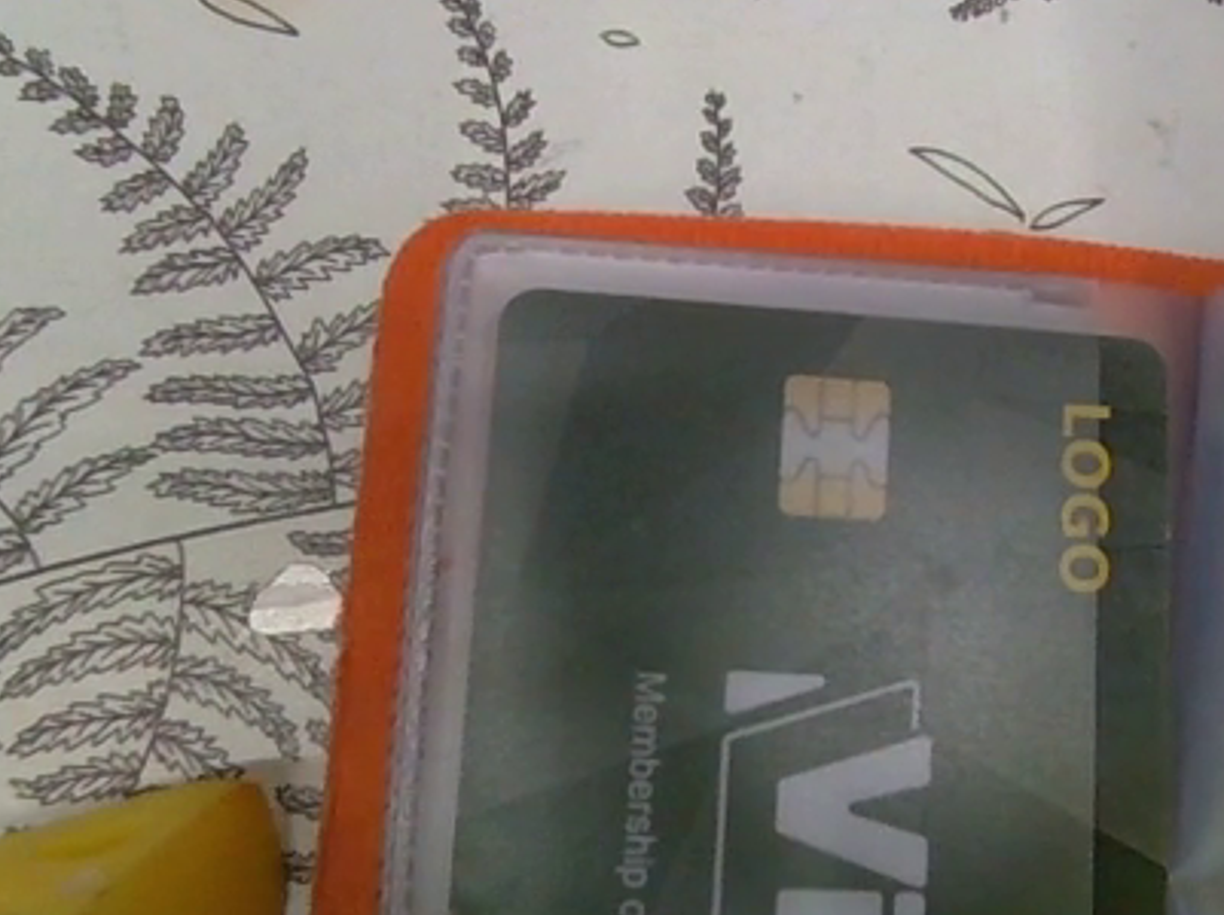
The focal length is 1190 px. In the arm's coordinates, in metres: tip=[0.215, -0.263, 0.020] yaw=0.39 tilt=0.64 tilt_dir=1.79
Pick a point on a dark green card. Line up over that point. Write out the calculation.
Dark green card: pixel (837, 699)
Where the gripper would land: (778, 830)
Gap right in the image: about 0.004 m
Gap up in the image: about 0.010 m
Image right, in the arm's axes = (cos(yaw), sin(yaw)) = (cos(0.39), sin(0.39)) = (0.925, 0.380)
Image up, in the arm's axes = (-sin(yaw), cos(yaw)) = (-0.380, 0.925)
Move = gap right * image right + gap up * image up = 0.004 * (0.925, 0.380) + 0.010 * (-0.380, 0.925) = (0.000, 0.011) m
Target = tip + move = (0.215, -0.263) + (0.000, 0.011) = (0.215, -0.252) m
Length of the move = sqrt(0.000^2 + 0.011^2) = 0.011 m
Lined up to begin with (within 0.02 m)? 0.011 < 0.02, so yes
